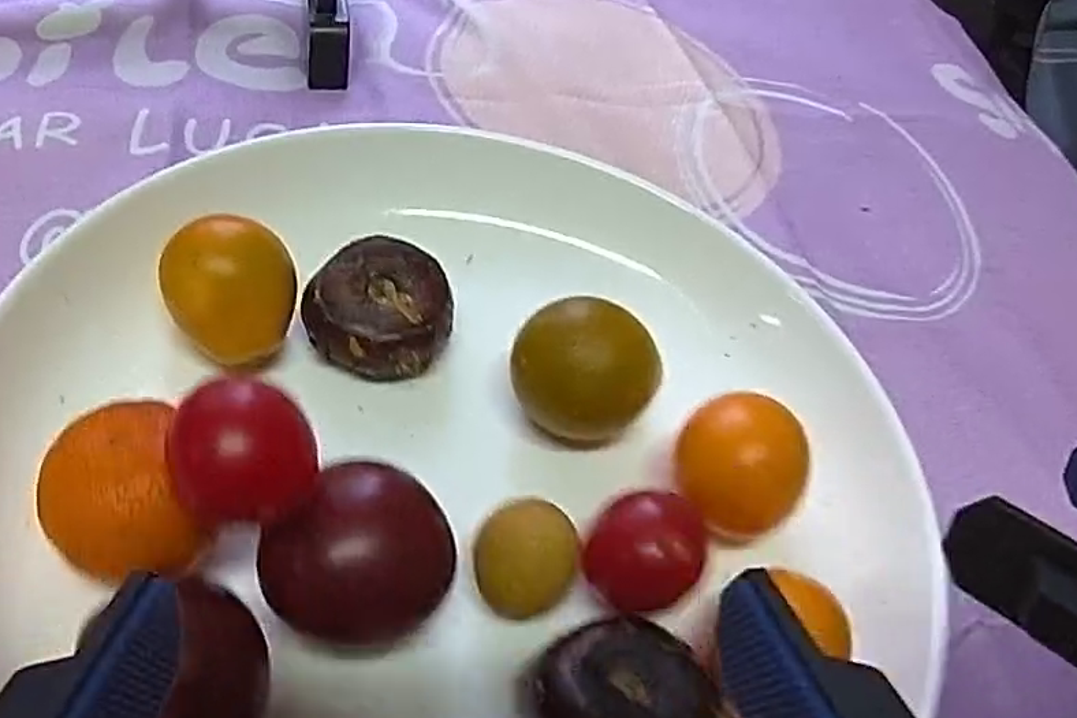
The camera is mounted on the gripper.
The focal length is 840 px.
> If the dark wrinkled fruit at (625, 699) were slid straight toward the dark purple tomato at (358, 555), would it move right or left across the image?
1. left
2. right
1
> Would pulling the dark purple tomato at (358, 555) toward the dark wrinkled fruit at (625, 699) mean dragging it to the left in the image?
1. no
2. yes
1
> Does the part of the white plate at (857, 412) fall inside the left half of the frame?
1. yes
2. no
2
